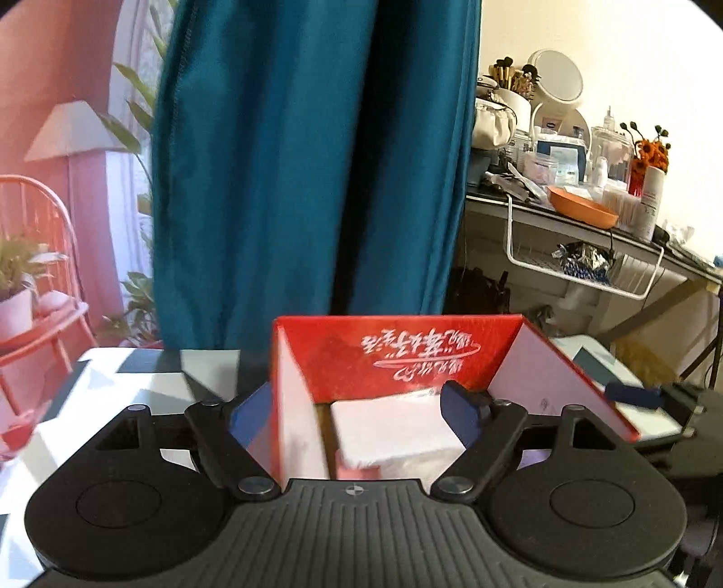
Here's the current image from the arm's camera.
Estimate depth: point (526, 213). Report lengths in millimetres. 548 mm
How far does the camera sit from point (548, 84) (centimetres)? 71.8 cm
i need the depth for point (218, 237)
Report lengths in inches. 15.1 in
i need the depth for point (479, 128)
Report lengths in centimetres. 51.6 cm
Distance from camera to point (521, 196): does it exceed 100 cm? No
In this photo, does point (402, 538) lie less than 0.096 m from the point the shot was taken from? Yes
